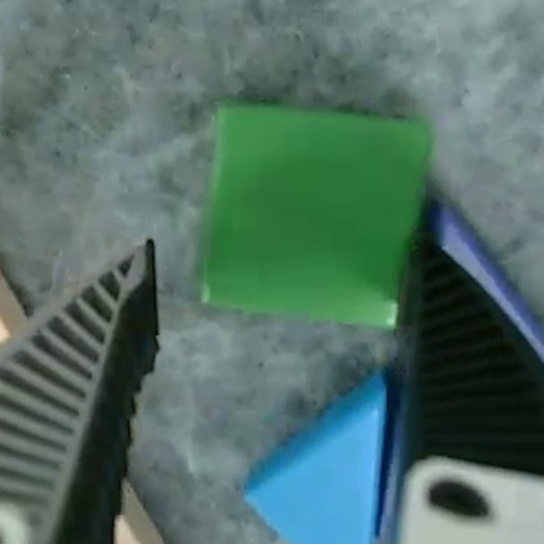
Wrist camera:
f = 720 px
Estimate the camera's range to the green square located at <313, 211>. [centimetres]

Around 11.9 cm.

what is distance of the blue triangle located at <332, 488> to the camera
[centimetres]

I'd estimate 13.2 cm.

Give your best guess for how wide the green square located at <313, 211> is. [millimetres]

roughly 34 mm

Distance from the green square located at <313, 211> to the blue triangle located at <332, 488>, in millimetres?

Around 52 mm, point to point.

